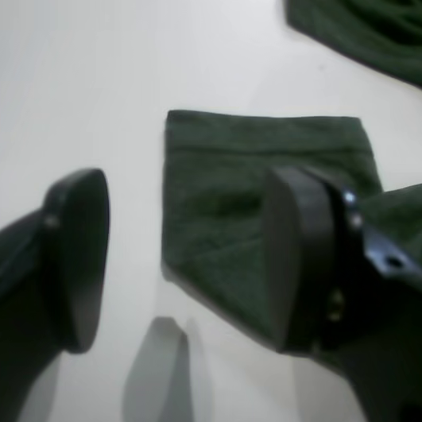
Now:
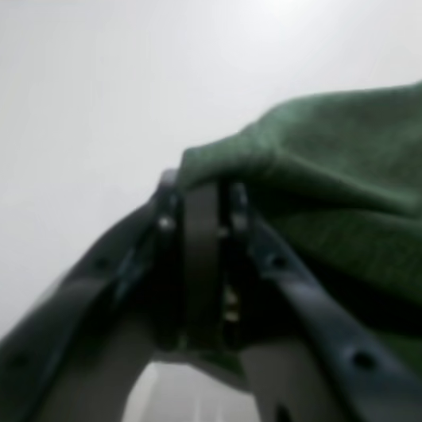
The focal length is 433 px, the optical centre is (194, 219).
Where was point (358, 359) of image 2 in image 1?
on the gripper
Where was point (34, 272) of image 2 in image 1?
[45, 48]
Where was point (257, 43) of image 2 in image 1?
out of view
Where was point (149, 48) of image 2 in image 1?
out of view
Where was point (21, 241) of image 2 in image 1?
[33, 30]
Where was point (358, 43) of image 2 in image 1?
out of view
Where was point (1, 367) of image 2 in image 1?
on the gripper
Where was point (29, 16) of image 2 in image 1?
out of view
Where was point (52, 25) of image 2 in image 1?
out of view
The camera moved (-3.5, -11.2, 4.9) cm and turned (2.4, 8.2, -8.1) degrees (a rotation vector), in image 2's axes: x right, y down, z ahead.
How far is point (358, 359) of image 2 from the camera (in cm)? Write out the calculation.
Same point in image 1: it moves with the camera, so can't triangulate
Depth by eye ≈ 6.5 cm
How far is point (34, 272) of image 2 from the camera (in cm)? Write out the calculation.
Same point in image 1: (45, 48)
Lens distortion: small
Without the rotation = (45, 48) rotated by (-2.4, -8.2, 8.1) degrees = (1, 35)
Shift in y = 35 − 272 = -237 px
Pixels from centre = 35 − 219 = -184 px
Depth = (focal length × move down − pixels from centre × move ahead) ÷ shift = (433 × (-11.2) − (-184) × 4.9) ÷ (-237) = (-4849.6 − (-901.6)) ÷ (-237) = -3948 ÷ (-237) = 16.7 cm
